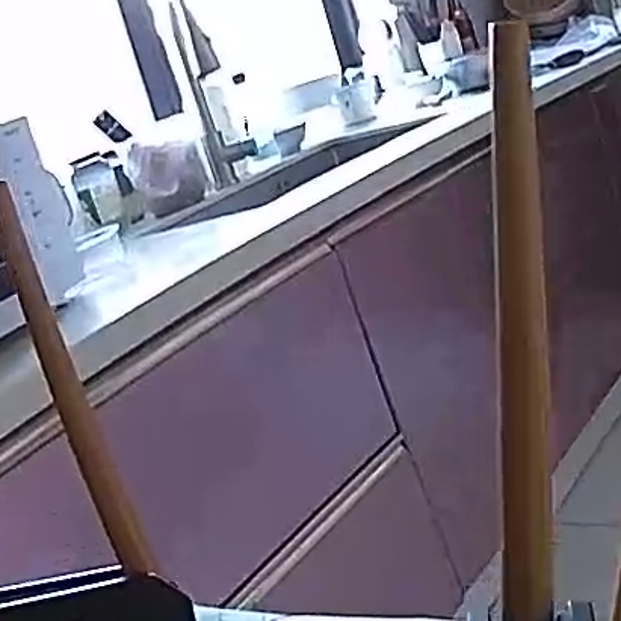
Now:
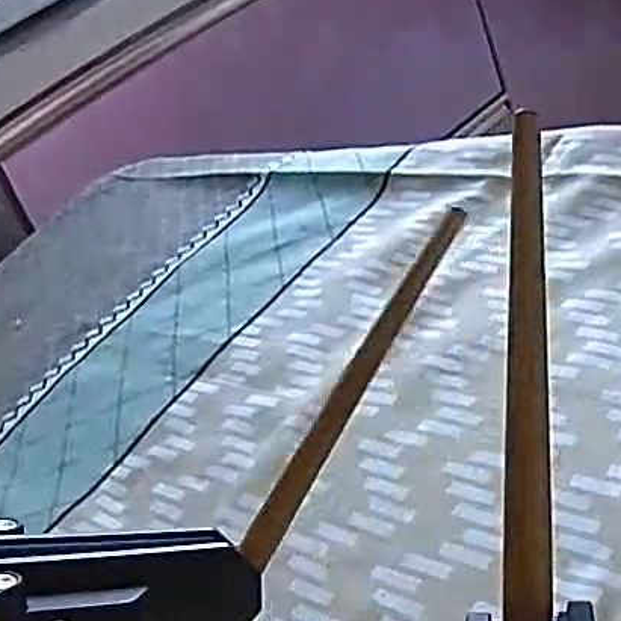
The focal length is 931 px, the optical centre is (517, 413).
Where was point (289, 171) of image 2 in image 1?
out of view
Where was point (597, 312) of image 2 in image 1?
out of view
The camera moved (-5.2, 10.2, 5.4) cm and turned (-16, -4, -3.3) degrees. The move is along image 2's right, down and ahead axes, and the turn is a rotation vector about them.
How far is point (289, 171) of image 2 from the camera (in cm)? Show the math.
Same point in image 1: out of view, so can't triangulate
Depth by eye: about 48.4 cm
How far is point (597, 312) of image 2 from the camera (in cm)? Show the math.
Same point in image 1: out of view, so can't triangulate
Depth by eye: about 32.1 cm
